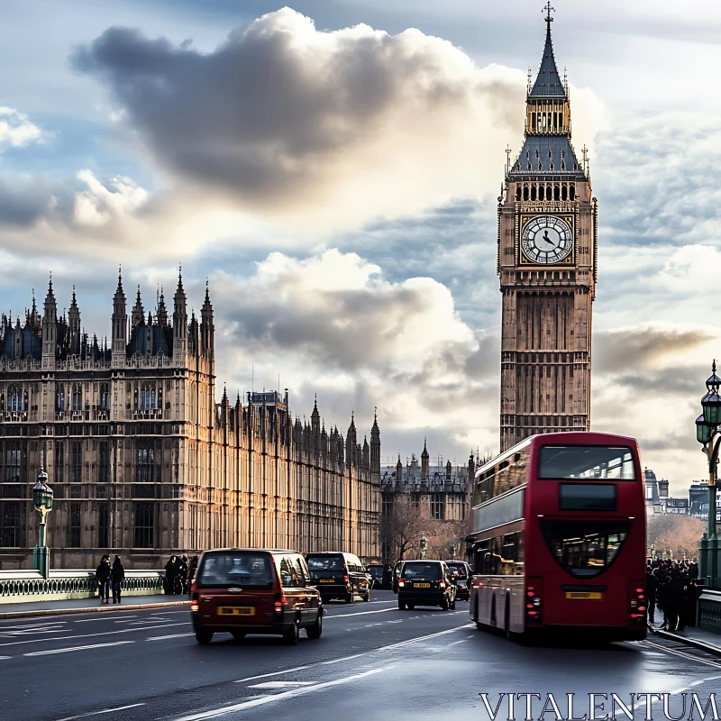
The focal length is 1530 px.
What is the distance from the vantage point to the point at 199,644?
2500 cm

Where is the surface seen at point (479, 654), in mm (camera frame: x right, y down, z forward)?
(1818, 4479, 23266)

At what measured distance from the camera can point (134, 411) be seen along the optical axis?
79.6 metres

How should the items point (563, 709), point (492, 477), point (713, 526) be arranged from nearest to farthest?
1. point (563, 709)
2. point (492, 477)
3. point (713, 526)

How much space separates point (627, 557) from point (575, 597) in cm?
109

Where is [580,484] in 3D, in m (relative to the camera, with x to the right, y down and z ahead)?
(3.63, 2.04, 25.17)

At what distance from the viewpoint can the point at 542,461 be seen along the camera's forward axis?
25266mm

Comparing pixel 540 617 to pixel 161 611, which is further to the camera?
pixel 161 611

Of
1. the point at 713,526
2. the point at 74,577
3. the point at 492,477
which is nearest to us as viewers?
the point at 492,477

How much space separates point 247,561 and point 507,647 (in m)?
4.64

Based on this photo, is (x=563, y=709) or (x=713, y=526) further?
(x=713, y=526)

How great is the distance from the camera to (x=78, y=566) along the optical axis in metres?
79.3

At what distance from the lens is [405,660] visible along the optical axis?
854 inches

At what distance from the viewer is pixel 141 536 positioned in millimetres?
78562

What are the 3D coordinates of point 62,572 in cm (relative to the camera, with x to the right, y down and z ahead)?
(-989, 705, 5075)

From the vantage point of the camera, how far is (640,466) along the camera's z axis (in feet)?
83.5

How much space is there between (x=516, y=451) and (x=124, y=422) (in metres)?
54.5

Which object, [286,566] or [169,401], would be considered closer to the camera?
[286,566]

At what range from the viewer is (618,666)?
21.2m

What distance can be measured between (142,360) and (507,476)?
53378 millimetres

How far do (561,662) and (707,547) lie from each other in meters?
17.5

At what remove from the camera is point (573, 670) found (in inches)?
785

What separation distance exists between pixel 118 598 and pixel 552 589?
2552 centimetres
